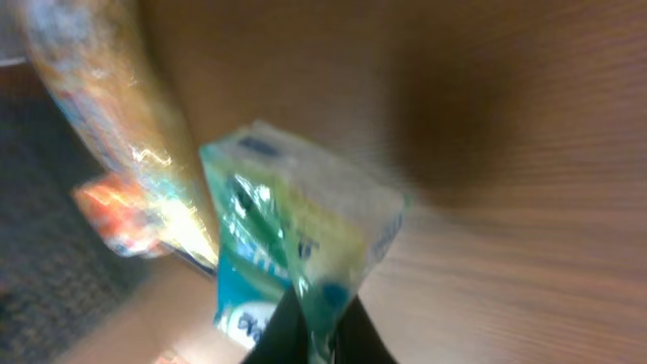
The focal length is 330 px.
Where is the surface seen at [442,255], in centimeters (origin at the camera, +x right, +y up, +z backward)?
(4.5, -2.7, -12.1)

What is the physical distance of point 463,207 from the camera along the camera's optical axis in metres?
0.107

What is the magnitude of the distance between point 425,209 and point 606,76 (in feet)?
0.203

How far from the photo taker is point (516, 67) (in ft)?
0.263

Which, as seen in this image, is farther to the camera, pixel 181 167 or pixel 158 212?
pixel 158 212

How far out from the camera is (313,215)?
7.9cm

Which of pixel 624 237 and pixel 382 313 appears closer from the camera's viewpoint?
pixel 624 237

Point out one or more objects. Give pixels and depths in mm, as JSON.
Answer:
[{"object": "packet", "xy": [293, 228], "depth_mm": 81}]

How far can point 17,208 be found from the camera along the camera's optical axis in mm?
420

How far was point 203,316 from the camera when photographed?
0.397 metres

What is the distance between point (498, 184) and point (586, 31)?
0.042 meters

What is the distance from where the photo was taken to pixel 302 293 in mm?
77

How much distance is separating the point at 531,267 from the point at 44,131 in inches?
22.68

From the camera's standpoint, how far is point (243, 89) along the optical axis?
0.153m

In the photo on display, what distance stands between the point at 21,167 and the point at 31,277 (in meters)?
0.146

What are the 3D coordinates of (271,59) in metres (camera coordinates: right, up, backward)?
(-0.020, 0.049, -0.133)

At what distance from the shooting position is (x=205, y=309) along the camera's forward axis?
375mm

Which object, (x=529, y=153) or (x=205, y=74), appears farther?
(x=205, y=74)
